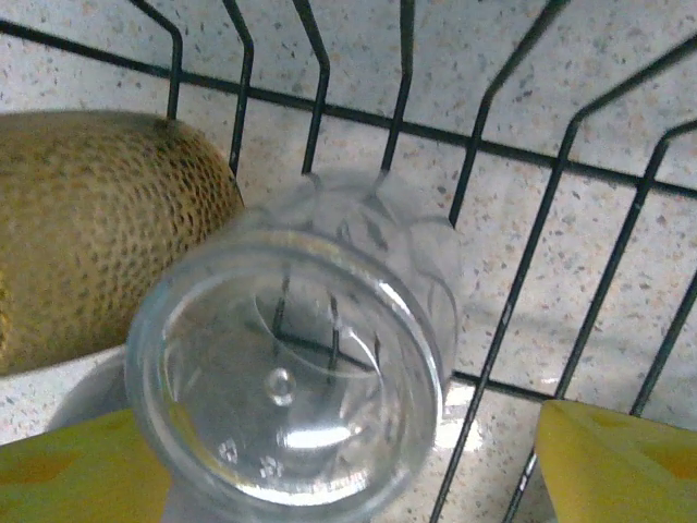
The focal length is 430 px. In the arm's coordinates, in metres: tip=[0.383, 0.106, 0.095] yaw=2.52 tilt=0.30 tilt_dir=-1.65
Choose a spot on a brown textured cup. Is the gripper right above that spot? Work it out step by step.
Brown textured cup: at (99, 229)
Going straight down, the gripper lands at: (356, 424)
Error right in the picture ≈ -0.054 m
Error up in the picture ≈ 0.043 m
Picture right, in the arm's axes = (cos(yaw), sin(yaw)) = (cos(2.52), sin(2.52)) = (-0.813, 0.582)
Picture up, in the arm's axes = (-sin(yaw), cos(yaw)) = (-0.582, -0.813)
Move = error right × picture right + error up × picture up = -0.054 × (-0.813, 0.582) + 0.043 × (-0.582, -0.813) = (0.019, -0.066) m
New position = tip + move = (0.383, 0.106) + (0.019, -0.066) = (0.402, 0.040) m
Distance to move = √(0.019² + (-0.066)²) = 0.069 m
Lined up (within 0.02 m)? 0.069 ≥ 0.02, so no
